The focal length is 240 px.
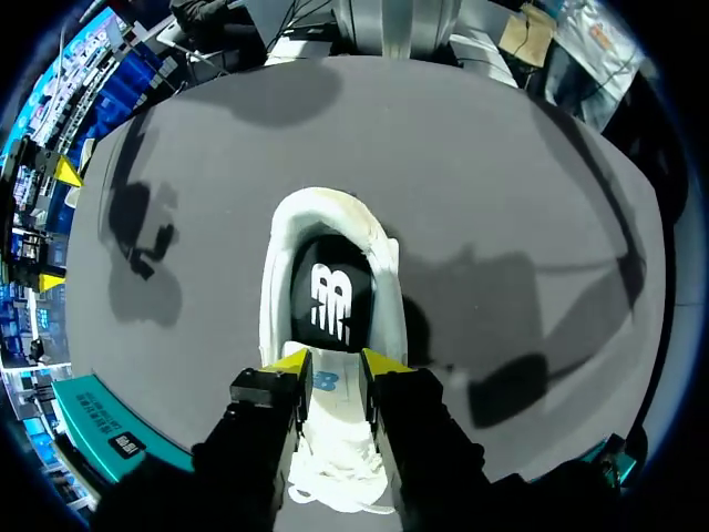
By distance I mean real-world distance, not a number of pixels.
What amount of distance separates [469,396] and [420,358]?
7.3 cm

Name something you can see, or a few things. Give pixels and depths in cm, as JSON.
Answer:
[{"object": "shoe tongue", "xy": [329, 382], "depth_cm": 14.2}, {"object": "black insole", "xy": [330, 300], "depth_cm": 16.5}]

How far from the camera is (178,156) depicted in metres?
0.251

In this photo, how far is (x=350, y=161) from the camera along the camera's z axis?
0.221 metres

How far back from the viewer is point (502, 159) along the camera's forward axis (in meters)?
0.204

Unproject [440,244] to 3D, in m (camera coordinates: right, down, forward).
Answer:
(0.086, -0.019, 0.204)

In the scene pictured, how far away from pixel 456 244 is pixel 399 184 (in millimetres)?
79

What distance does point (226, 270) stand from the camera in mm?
223

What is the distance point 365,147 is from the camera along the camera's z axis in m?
0.221

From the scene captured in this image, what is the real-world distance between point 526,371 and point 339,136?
1.076 feet

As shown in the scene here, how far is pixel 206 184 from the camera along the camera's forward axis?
238mm

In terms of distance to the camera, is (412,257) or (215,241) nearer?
(412,257)

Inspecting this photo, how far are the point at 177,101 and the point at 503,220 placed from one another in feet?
1.805

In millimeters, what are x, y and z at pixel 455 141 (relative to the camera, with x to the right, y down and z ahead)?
(120, -136, 211)

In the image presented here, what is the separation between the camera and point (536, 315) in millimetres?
184

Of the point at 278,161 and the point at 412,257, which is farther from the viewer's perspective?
the point at 278,161

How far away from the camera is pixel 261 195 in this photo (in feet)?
0.746
